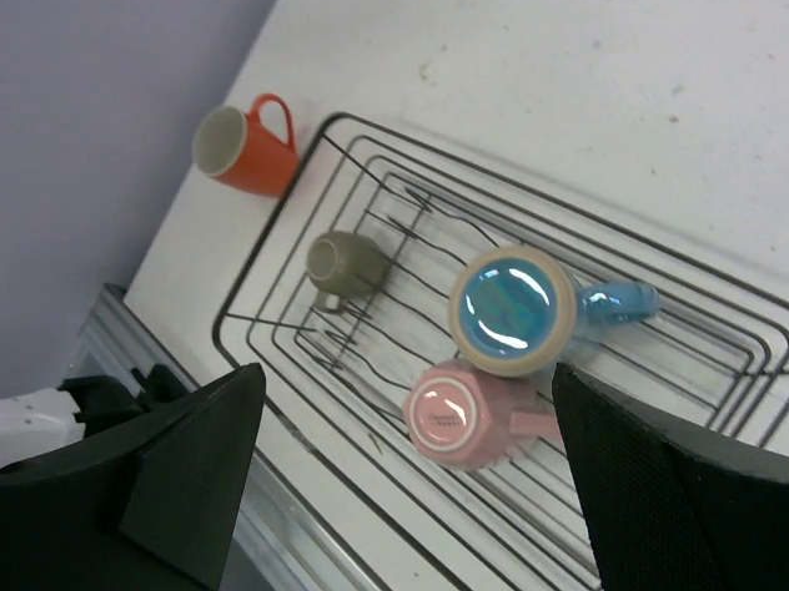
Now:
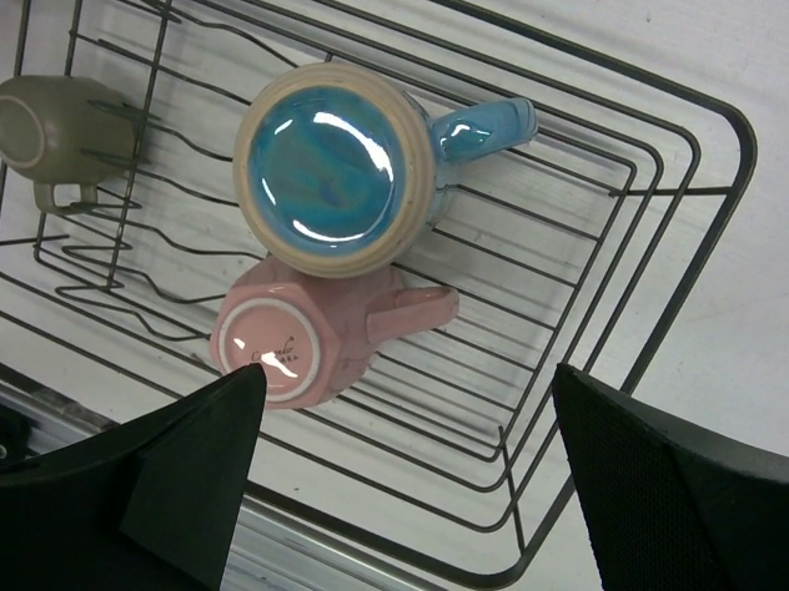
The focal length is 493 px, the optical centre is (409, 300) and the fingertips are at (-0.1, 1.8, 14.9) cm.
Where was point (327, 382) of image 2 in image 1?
[474, 447]
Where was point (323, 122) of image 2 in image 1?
[512, 278]
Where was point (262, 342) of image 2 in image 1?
[439, 407]
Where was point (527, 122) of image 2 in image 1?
[649, 300]
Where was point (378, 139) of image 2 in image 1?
[544, 292]
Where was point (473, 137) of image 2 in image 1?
[608, 303]
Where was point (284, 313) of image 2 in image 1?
[459, 391]
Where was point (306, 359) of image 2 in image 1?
[464, 427]
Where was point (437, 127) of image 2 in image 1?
[583, 292]
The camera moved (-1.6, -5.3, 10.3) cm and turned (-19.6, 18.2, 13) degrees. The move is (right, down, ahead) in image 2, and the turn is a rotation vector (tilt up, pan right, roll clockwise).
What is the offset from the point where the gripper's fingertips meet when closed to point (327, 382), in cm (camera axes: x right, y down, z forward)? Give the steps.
In image 1: (474, 447)
Lens distortion: small
Without the rotation = (474, 447) rotated by (19.6, -18.2, -13) degrees = (328, 274)
Parallax in y = 274 - 382 = -108 px
Pixels from centre = 274 - 300 = -26 px
Depth = (focal length * move down - pixels from centre * move ahead) / parallax = (493 * (-5.3) - (-26) * 10.3) / (-108) = (-2612.9 - (-267.8)) / (-108) = -2345.1 / (-108) = 21.7 cm
Right of the camera = (x - centre x) * depth / focal length = (327 - 409) * 21.7 / 493 = -3.6 cm
Down from the camera = (y - centre y) * depth / focal length = (382 - 300) * 21.7 / 493 = 3.6 cm
From the fingertips = (right, down, depth) - fingertips = (-3.6, 3.6, 21.7) - (-0.1, 1.8, 14.9) = (-3.5, 1.8, 6.8) cm
Is that point where the fingertips would close? no
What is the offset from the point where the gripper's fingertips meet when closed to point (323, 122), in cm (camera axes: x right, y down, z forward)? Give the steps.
In image 1: (512, 278)
Lens distortion: small
Without the rotation = (512, 278) rotated by (19.6, -18.2, -13) degrees = (327, 94)
Parallax in y = 94 - 122 = -28 px
Pixels from centre = 94 - 300 = -206 px
Depth = (focal length * move down - pixels from centre * move ahead) / parallax = (493 * (-5.3) - (-206) * 10.3) / (-28) = (-2612.9 - (-2121.8)) / (-28) = -491.1 / (-28) = 17.5 cm
Right of the camera = (x - centre x) * depth / focal length = (323 - 409) * 17.5 / 493 = -3.1 cm
Down from the camera = (y - centre y) * depth / focal length = (122 - 300) * 17.5 / 493 = -6.3 cm
From the fingertips = (right, down, depth) - fingertips = (-3.1, -6.3, 17.5) - (-0.1, 1.8, 14.9) = (-3.0, -8.1, 2.6) cm
Is that point where the fingertips would close? no
